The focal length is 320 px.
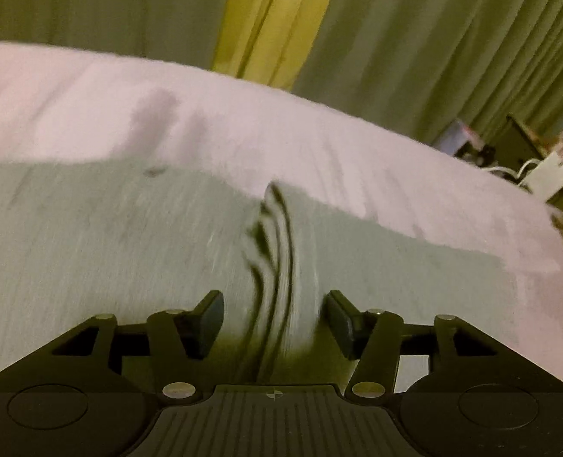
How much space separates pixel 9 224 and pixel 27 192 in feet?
0.089

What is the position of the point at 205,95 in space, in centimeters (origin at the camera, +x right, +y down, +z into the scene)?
(-8.5, -14.9, 33.0)

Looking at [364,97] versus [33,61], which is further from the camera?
[364,97]

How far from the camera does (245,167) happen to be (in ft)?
0.926

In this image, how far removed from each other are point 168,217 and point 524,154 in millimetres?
1517

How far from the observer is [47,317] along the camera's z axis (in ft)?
0.422

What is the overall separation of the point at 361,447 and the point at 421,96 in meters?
1.350

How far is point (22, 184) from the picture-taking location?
0.545 feet

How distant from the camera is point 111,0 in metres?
0.688

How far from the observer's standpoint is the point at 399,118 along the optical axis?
1.218 meters

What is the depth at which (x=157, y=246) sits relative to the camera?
170 millimetres

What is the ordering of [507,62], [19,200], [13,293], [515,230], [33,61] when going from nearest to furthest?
1. [13,293]
2. [19,200]
3. [33,61]
4. [515,230]
5. [507,62]

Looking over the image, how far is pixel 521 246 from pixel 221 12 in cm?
96.2

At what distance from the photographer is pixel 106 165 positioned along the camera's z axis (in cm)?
20.1

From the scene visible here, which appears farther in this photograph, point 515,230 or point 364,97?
point 364,97

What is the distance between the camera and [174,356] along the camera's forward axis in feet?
0.245

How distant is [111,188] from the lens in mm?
189

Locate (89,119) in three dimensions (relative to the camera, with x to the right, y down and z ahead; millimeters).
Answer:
(-169, -96, 233)

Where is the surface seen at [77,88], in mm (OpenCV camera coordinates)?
(-208, -143, 256)

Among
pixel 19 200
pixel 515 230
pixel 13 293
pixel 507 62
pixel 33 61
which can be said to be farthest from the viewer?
pixel 507 62

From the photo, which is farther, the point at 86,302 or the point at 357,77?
the point at 357,77

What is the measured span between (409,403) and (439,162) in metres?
0.478

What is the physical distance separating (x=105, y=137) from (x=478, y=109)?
147.6 centimetres
